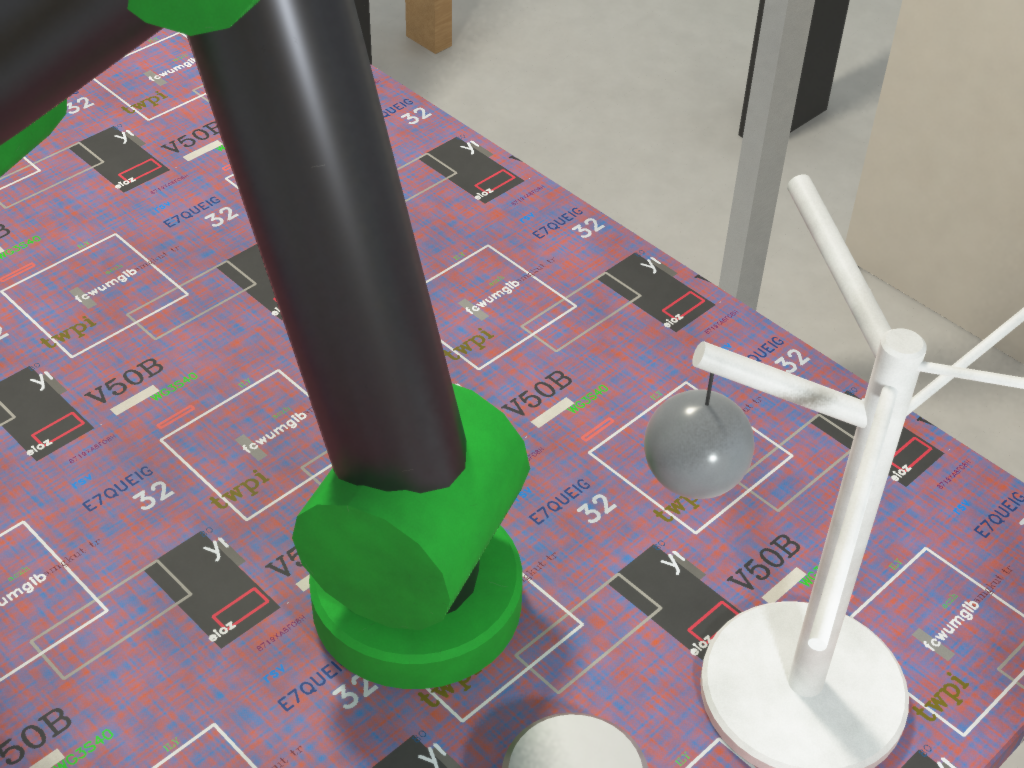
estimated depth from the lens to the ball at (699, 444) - 75 centimeters
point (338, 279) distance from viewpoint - 75 centimeters
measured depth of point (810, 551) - 101 centimeters
